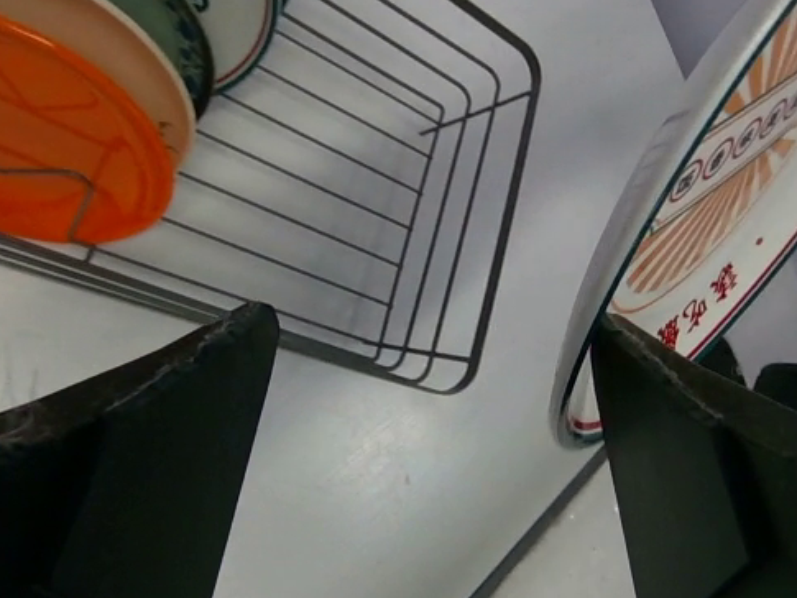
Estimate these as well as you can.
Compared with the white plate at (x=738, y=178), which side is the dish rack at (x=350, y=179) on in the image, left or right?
left
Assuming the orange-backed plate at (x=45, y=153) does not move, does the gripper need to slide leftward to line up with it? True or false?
true
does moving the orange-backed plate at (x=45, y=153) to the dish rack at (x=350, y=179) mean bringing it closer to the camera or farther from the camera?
farther
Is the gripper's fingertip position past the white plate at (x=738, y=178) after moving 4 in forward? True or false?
true
